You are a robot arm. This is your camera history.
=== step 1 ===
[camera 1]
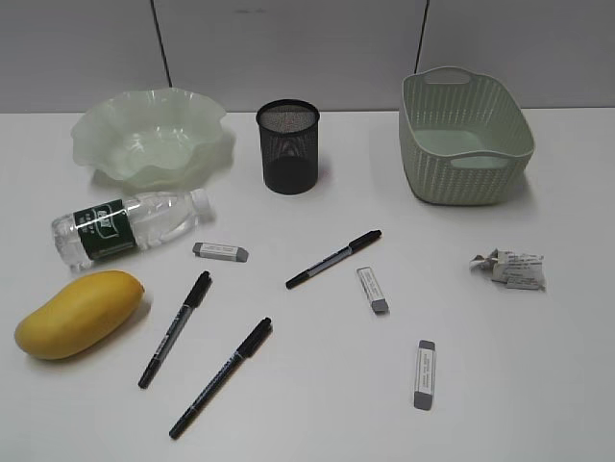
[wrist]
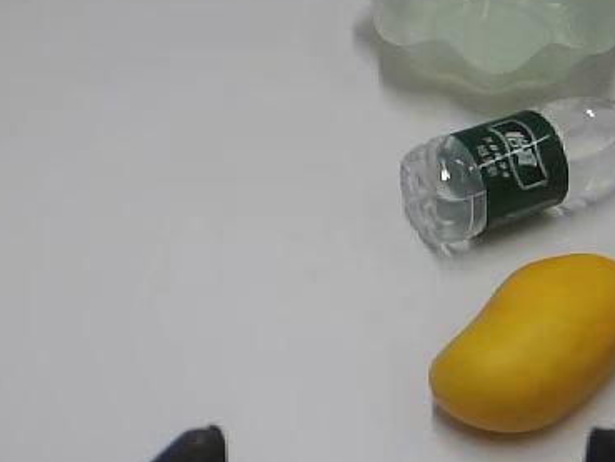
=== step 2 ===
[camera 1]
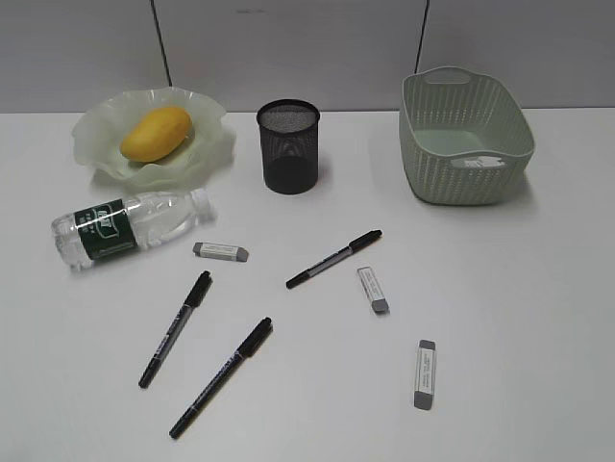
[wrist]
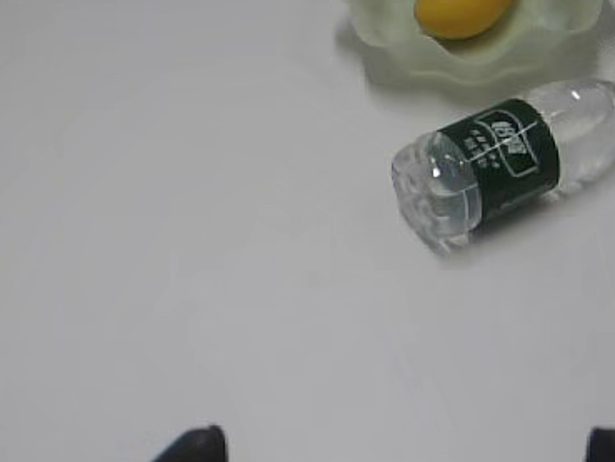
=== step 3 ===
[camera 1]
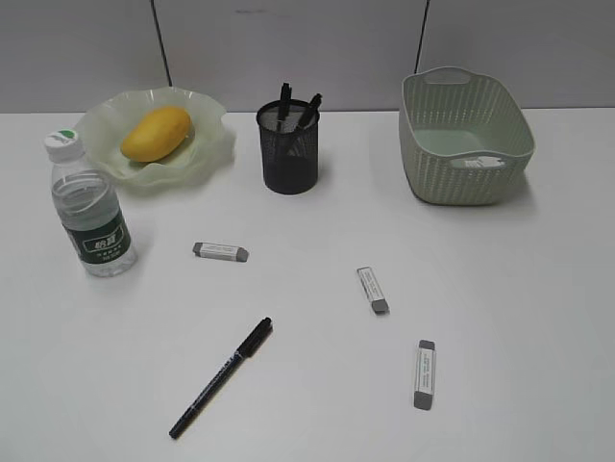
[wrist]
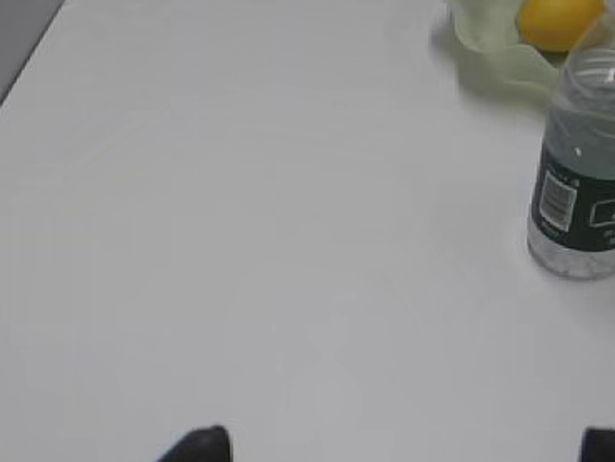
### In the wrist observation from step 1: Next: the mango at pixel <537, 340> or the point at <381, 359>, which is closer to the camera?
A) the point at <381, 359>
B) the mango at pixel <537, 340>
B

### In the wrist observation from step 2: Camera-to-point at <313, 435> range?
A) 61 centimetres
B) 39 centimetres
B

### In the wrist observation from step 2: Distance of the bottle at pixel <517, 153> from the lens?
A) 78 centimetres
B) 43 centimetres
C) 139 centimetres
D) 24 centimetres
B

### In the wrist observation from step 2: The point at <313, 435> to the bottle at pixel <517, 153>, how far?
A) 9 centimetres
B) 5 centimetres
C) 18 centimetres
C

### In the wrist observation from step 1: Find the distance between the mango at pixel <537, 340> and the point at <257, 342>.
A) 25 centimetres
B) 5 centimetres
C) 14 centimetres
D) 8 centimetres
C

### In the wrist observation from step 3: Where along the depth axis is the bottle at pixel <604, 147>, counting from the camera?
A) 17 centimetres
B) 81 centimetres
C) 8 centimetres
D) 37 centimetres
D

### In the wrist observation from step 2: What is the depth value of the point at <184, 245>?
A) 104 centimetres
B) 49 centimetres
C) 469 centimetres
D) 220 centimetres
B

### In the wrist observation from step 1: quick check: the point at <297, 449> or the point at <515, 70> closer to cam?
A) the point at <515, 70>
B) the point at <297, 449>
B

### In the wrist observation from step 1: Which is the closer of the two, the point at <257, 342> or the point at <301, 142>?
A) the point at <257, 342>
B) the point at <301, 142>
A

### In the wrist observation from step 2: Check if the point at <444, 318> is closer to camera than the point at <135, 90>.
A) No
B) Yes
B

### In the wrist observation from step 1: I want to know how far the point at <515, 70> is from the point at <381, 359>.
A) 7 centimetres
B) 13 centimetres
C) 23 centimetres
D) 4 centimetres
C

